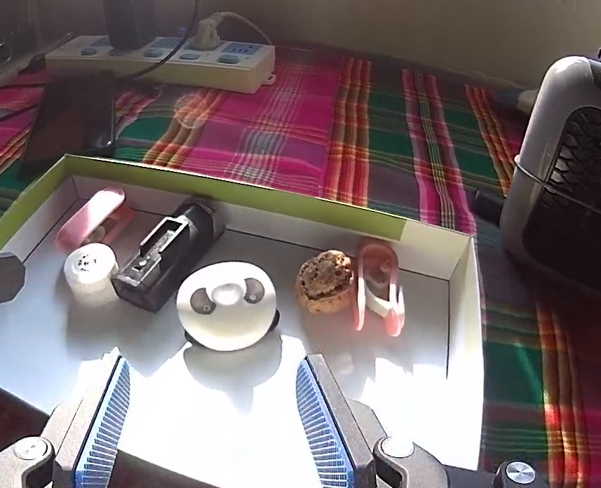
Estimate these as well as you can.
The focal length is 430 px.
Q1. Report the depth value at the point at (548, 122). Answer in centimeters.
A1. About 19.7 cm

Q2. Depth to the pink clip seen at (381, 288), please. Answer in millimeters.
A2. About 206 mm

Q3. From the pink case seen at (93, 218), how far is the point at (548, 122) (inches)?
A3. About 9.8 in

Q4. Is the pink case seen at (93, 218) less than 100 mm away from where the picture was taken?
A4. No

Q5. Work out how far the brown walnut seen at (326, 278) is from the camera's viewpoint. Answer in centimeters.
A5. About 19.3 cm

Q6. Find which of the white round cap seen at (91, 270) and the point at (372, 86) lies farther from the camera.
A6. The point at (372, 86)

